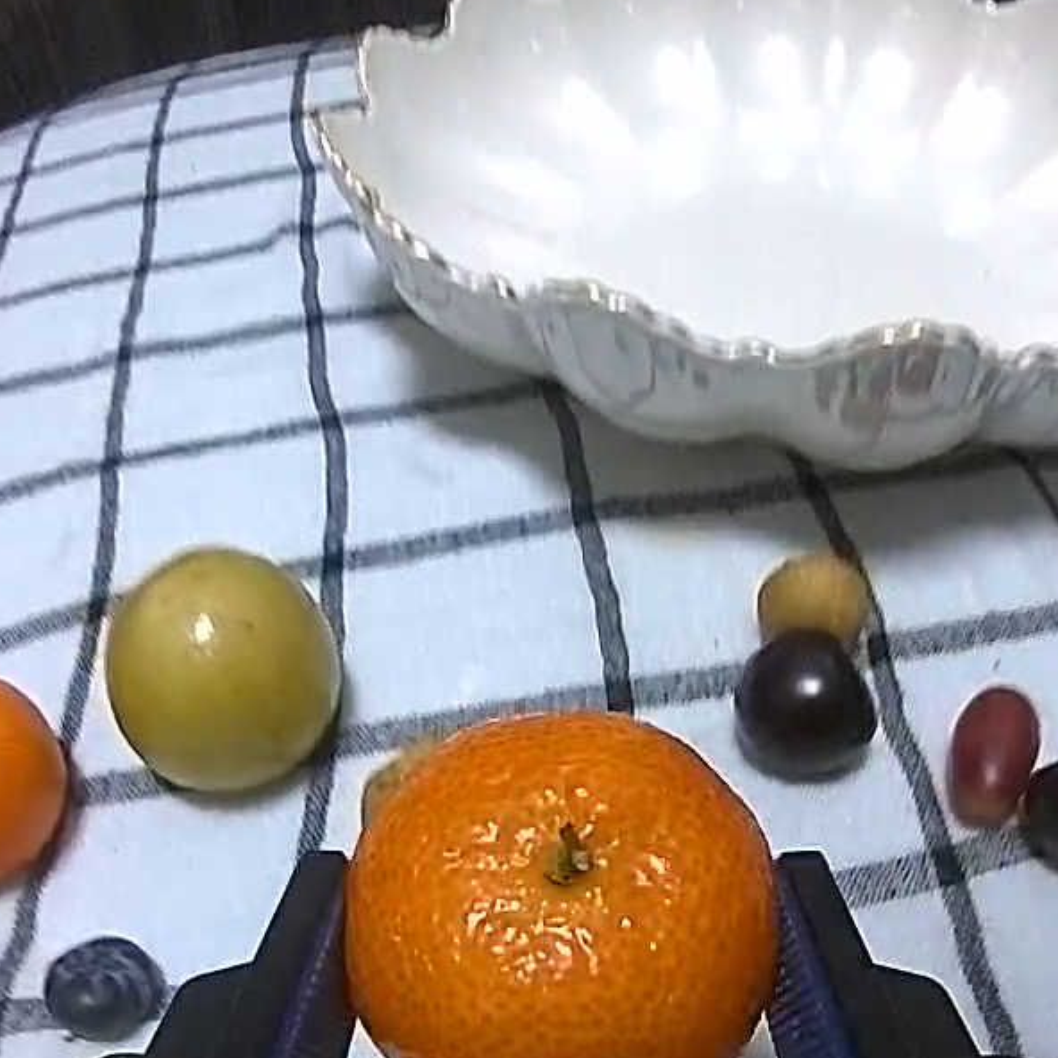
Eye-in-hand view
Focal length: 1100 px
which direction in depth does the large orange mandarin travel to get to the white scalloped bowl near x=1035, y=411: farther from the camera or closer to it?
farther
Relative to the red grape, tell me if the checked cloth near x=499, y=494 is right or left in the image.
left
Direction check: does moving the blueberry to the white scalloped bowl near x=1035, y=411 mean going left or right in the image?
right
